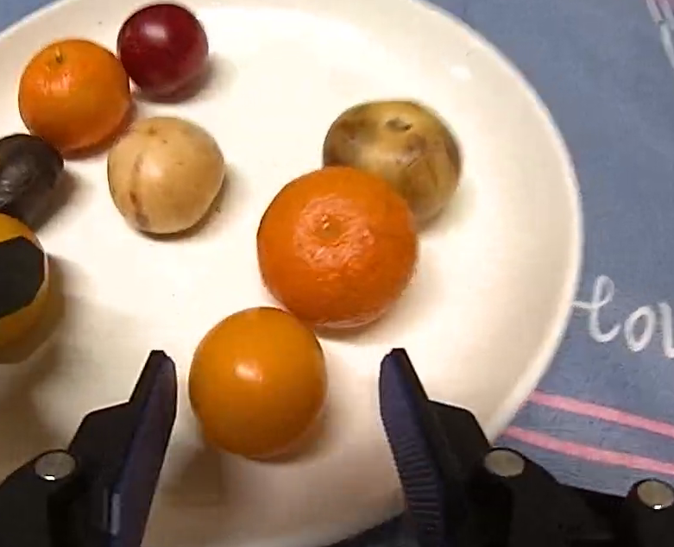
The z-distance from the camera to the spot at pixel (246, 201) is 7.2 inches.
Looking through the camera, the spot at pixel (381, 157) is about 6.2 inches away.
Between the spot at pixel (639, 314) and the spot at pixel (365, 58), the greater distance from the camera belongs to the spot at pixel (365, 58).
